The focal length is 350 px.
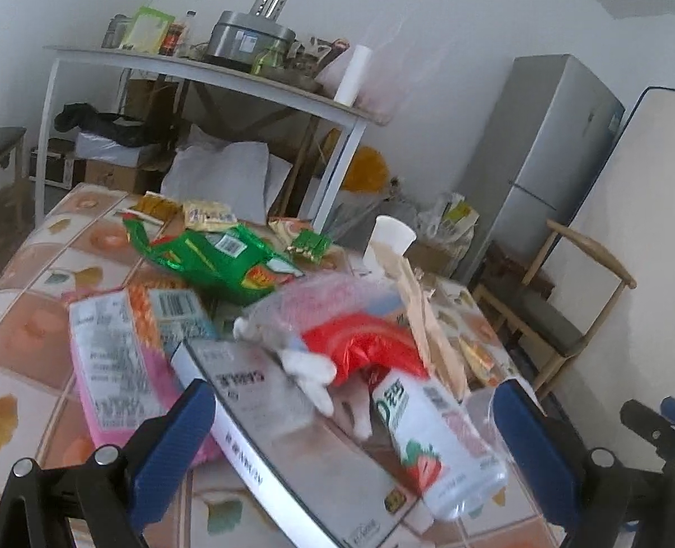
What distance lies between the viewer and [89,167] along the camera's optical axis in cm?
102.5

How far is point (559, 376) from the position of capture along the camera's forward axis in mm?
1087

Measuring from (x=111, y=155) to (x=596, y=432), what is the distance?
2.202 metres

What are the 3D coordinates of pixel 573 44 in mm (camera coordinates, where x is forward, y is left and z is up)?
(1658, -1684, 1714)

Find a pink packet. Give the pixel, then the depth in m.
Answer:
[117, 361], 0.205 m

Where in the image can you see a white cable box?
[288,451]

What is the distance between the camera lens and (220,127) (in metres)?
1.711

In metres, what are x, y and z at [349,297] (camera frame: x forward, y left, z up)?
(0.298, -0.010, -0.020)

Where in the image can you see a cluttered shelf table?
[215, 82]

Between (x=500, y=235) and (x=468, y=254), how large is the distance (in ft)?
0.701

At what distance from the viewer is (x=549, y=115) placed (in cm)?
144.3

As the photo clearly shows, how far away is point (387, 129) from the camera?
6.588 ft

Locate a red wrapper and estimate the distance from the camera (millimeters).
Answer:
(367, 345), 262 millimeters

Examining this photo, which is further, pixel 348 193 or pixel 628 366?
pixel 348 193

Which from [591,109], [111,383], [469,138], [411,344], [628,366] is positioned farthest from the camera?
[469,138]

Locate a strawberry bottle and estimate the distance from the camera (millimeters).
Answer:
(434, 445), 217 millimeters

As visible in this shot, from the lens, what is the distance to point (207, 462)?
192mm

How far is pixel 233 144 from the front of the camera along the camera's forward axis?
140.5 cm

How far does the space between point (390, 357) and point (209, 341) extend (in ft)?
0.456

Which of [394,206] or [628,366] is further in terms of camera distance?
[394,206]

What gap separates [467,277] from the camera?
1784mm

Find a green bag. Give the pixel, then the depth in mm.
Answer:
[215, 261], 399 mm

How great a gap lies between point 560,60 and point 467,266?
1.345 metres
